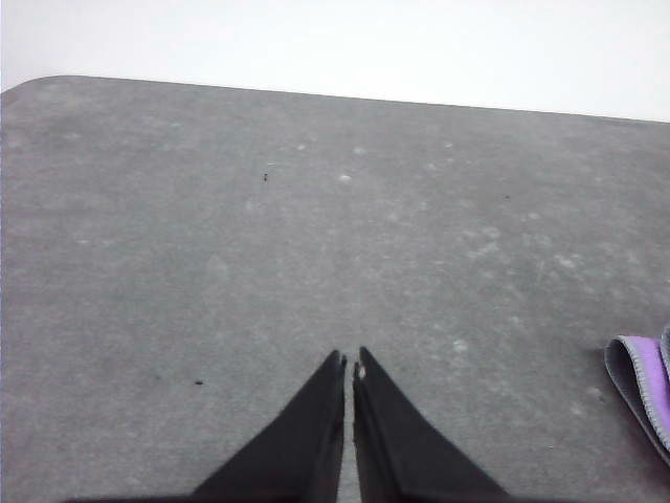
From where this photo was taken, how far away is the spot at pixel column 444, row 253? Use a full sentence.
From where the picture was taken, the spot at pixel column 444, row 253 is about 0.378m away.
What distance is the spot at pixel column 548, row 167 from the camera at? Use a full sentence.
The estimated depth of the spot at pixel column 548, row 167 from the camera is 0.545m.
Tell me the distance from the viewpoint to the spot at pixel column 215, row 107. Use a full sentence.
The z-distance from the camera to the spot at pixel column 215, row 107 is 0.615m.
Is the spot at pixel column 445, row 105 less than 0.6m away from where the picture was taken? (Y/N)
N
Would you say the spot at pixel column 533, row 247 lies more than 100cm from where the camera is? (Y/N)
N
